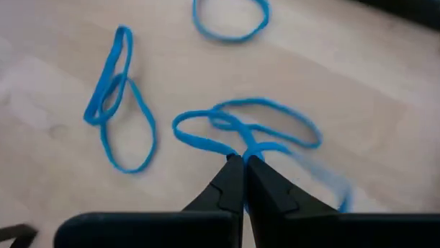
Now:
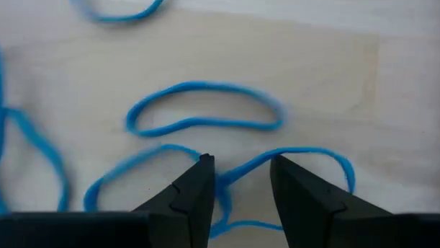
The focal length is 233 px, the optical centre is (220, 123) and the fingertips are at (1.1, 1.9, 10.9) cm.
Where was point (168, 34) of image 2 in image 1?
[254, 58]
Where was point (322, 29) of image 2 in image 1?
[366, 87]
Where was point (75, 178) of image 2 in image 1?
[162, 140]
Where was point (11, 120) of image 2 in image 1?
[128, 86]
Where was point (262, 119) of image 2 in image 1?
[305, 139]
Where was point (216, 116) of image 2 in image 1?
[273, 127]
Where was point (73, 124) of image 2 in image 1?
[169, 102]
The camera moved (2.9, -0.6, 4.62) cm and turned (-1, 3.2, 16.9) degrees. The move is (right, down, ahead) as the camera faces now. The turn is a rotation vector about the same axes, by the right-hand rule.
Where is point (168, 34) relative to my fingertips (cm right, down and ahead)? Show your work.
Match in image 1: (254, 58)
Lens distortion: small
With the camera's turn undone = (254, 58) rotated by (1, -3.2, -16.9) degrees = (220, 49)
Shift in x = 220 − 168 = 52 px
Pixels from centre = 220 − 220 = 0 px
Depth = (focal length × move right − pixels from centre × move ahead) / shift = (233 × 2.9 − 0 × 4.62) / 52 = (675.7 − 0) / 52 = 675.7 / 52 = 13.0 cm
Right of the camera = (x − centre x) × depth / focal length = (168 − 220) × 13.0 / 233 = -2.9 cm
Down from the camera = (y − centre y) × depth / focal length = (34 − 123) × 13.0 / 233 = -5.0 cm
Offset = (right, down, depth) − fingertips = (-2.9, -5.0, 13.0) − (1.1, 1.9, 10.9) = (-4.0, -6.9, 2.1) cm
Between the fingers? no
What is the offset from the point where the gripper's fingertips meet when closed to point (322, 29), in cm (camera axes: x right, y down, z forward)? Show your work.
Match in image 1: (366, 87)
Lens distortion: small
With the camera's turn undone = (366, 87) rotated by (1, -3.2, -16.9) degrees = (333, 46)
Shift in y = 46 − 29 = 17 px
Pixels from centre = 46 − 123 = -77 px
Depth = (focal length × move down − pixels from centre × move ahead) / shift = (233 × (-0.6) − (-77) × 4.62) / 17 = (-139.8 − (-355.74)) / 17 = 215.94 / 17 = 12.7 cm
Right of the camera = (x − centre x) × depth / focal length = (322 − 220) × 12.7 / 233 = 5.6 cm
Down from the camera = (y − centre y) × depth / focal length = (29 − 123) × 12.7 / 233 = -5.1 cm
Offset = (right, down, depth) − fingertips = (5.6, -5.1, 12.7) − (1.1, 1.9, 10.9) = (4.5, -7.0, 1.8) cm
Between the fingers? no
